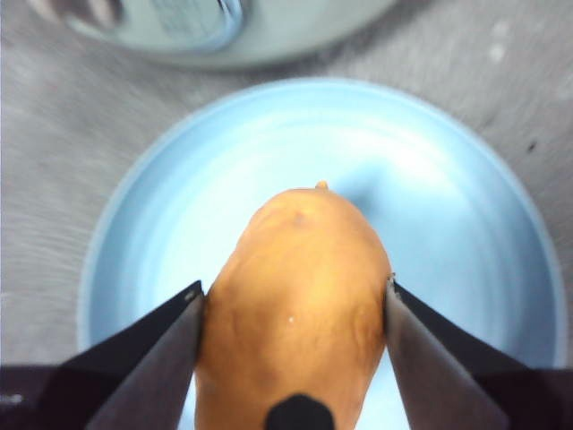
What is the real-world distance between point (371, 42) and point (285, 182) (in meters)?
0.09

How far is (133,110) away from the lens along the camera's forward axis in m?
0.23

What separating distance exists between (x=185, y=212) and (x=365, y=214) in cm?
9.0

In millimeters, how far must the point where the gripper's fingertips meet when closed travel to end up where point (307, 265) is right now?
28

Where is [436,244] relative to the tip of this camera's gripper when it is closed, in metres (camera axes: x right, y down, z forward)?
(0.068, -0.011, 0.059)

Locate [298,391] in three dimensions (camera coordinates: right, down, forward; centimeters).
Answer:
(0.1, 4.2, 9.5)

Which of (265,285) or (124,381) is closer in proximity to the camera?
(124,381)

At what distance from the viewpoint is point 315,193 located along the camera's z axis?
13.0cm

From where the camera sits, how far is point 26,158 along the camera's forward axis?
0.739 ft

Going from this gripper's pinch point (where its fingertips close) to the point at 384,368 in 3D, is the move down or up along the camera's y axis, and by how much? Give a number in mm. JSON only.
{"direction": "down", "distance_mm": 45}

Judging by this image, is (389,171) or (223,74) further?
(223,74)

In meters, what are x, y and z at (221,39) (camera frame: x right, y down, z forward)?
(-0.030, -0.072, 0.168)

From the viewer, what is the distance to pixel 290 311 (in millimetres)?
101

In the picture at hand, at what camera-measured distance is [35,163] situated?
22.4 cm

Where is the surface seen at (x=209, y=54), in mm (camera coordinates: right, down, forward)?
(-37, -71, 181)

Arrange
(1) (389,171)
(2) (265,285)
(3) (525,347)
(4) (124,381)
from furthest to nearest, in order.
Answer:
(1) (389,171) > (3) (525,347) > (2) (265,285) > (4) (124,381)

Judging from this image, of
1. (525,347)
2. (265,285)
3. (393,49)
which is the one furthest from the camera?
(393,49)

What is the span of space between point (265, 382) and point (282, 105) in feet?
0.46

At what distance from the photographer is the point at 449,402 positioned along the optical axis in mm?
88

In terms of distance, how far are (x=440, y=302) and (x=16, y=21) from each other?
29.1 centimetres

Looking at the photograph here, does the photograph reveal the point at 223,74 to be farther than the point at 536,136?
Yes

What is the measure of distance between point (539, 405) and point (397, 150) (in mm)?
151

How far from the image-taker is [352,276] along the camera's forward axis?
0.367 ft

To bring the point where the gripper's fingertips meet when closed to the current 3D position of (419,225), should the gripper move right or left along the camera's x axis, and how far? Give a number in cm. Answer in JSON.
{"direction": "right", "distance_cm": 6.1}

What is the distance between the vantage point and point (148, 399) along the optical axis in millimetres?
89

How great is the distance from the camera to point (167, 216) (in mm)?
202

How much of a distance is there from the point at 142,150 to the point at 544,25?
22.8cm
